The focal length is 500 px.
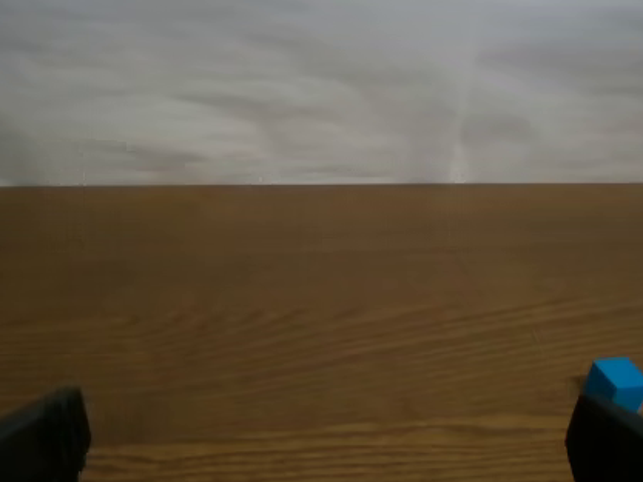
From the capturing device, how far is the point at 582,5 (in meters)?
0.58

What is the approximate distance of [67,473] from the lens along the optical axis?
92 millimetres

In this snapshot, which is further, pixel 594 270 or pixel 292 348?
pixel 594 270

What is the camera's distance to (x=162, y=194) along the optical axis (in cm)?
60.7

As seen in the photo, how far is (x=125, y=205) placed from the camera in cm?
57.6

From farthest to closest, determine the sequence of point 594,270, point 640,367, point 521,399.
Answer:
point 594,270
point 640,367
point 521,399

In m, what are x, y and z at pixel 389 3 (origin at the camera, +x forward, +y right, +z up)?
(0.555, 0.076, 0.265)

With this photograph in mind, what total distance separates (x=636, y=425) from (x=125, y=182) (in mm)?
626

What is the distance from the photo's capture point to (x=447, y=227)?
568 millimetres

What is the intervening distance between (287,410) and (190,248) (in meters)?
0.23

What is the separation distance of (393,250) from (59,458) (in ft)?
1.46

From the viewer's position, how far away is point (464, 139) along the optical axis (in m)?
0.65

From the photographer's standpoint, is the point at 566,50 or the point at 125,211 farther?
the point at 566,50

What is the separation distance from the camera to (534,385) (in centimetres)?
35.7

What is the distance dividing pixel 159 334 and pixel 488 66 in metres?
0.49

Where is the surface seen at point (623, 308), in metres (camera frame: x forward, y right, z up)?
(0.443, 0.270, -0.060)

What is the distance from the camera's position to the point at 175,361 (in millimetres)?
362

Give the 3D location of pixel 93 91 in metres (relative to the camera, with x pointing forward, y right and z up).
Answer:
(0.562, -0.258, 0.169)

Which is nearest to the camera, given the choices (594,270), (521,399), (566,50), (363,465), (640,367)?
(363,465)

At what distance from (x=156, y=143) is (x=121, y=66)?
94 mm

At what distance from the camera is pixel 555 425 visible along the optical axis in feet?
1.07

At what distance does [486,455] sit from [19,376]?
0.31 metres

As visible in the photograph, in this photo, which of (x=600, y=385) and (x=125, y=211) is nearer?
(x=600, y=385)
